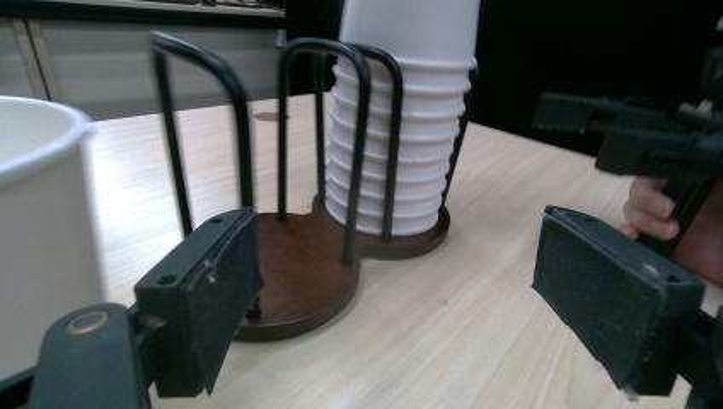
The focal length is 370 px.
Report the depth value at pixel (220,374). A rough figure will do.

6 in.

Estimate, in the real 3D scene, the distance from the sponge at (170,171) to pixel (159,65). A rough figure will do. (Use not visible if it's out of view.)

not visible

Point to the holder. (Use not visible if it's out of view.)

(299,282)

